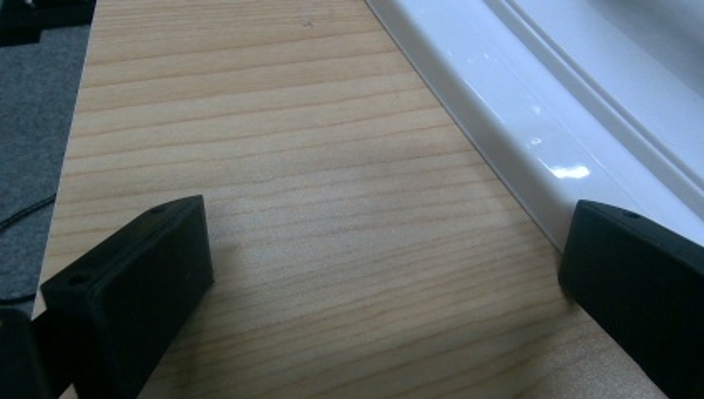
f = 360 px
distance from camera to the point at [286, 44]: 13.5 cm
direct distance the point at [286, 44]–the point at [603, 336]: 13.7 cm
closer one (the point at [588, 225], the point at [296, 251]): The point at [588, 225]
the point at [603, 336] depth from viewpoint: 9.4 cm
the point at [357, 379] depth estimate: 9.0 cm
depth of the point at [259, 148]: 11.6 cm
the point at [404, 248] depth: 10.4 cm
